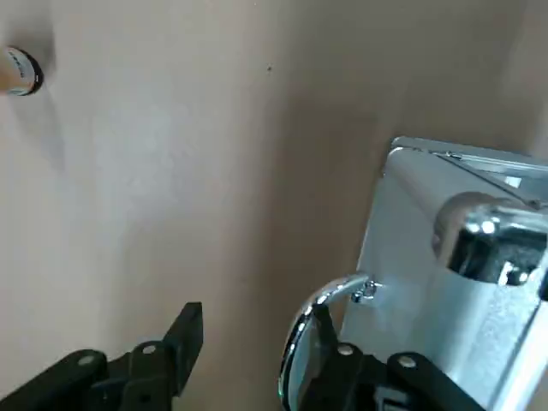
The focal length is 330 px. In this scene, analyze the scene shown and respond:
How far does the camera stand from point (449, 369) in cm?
13.8

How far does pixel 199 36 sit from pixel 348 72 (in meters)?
0.153

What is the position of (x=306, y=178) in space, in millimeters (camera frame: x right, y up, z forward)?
(34, 36, 374)

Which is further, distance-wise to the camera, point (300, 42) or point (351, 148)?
point (351, 148)

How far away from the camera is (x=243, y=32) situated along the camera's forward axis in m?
0.325

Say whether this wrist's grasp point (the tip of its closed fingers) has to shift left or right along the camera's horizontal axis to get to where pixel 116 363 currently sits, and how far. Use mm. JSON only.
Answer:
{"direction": "left", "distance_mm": 43}

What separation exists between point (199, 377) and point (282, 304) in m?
0.169

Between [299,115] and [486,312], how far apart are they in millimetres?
269

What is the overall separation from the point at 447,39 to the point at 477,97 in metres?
0.068

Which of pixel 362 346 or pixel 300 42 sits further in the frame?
pixel 300 42

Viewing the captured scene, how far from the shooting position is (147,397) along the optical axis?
76mm

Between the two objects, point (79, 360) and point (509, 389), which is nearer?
point (79, 360)

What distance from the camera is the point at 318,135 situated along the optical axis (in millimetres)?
358

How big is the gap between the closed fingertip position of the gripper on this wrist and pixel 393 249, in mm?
94

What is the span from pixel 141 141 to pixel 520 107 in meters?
0.406

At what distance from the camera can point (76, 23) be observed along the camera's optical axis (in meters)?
0.320

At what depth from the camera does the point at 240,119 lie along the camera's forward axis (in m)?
0.352

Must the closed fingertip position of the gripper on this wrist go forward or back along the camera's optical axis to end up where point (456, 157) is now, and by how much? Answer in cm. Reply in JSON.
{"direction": "forward", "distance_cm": 8.6}

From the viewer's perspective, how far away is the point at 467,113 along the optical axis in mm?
351

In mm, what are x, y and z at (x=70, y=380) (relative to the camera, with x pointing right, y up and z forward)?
(-56, -47, 91)

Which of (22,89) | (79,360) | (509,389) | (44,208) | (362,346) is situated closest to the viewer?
(79,360)

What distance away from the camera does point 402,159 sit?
220mm

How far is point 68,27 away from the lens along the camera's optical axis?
32.2 centimetres

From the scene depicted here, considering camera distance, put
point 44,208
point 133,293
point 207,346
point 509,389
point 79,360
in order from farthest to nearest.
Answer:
1. point 207,346
2. point 133,293
3. point 44,208
4. point 509,389
5. point 79,360

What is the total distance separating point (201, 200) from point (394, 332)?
26.8 centimetres

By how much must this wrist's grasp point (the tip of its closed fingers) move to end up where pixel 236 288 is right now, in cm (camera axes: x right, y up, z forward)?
(-4.1, -4.9, 26.5)

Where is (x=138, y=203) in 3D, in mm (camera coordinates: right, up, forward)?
(-158, 8, 382)
